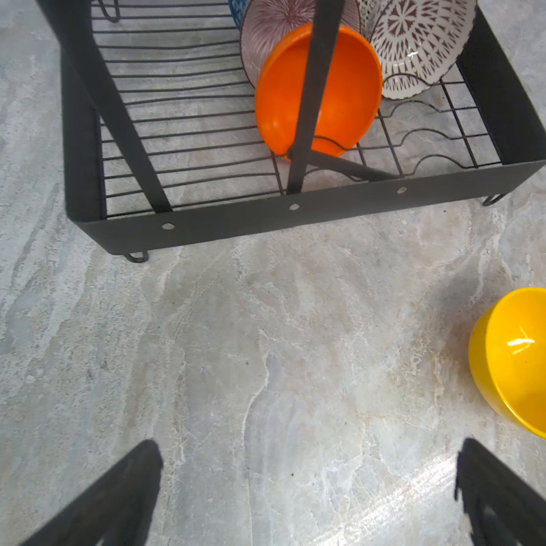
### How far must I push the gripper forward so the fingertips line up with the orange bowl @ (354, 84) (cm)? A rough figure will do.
25

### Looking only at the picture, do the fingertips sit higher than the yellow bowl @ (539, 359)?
no

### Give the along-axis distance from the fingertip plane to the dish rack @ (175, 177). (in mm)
248

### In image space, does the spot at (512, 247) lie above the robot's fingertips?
yes

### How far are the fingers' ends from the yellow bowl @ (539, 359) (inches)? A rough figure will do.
11

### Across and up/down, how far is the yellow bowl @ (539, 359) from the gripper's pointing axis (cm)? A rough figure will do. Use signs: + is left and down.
-21, 10

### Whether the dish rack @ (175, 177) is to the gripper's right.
no

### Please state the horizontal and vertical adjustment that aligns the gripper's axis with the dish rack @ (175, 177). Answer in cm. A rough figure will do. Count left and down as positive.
13, -4

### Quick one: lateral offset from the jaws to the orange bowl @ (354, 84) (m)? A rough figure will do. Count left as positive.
-0.04

